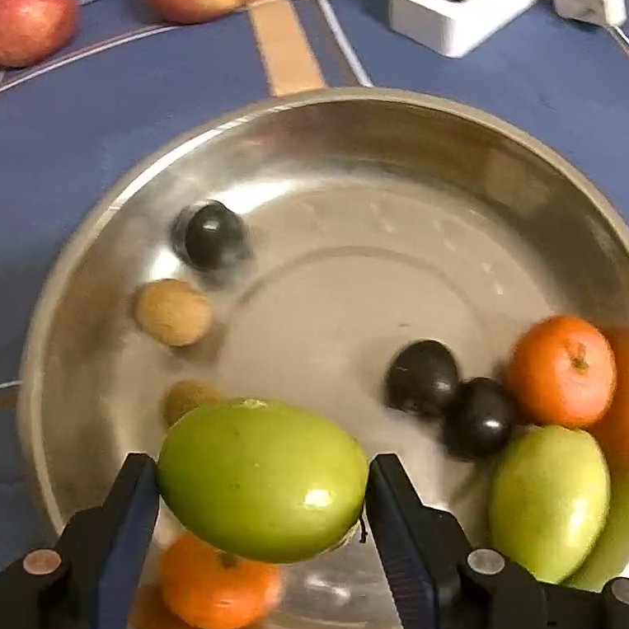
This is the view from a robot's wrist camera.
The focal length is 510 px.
From where the picture was taken, the steel bowl at [399, 218] is about 19.8 centimetres away.
The true width of the green fruit at [266, 482] is 4.6 centimetres.
The vector from the steel bowl at [399, 218] to the green fruit at [266, 482] has a length of 13.8 centimetres.
Seen from the camera, the green fruit at [266, 482] lies at a depth of 9.9 centimetres.
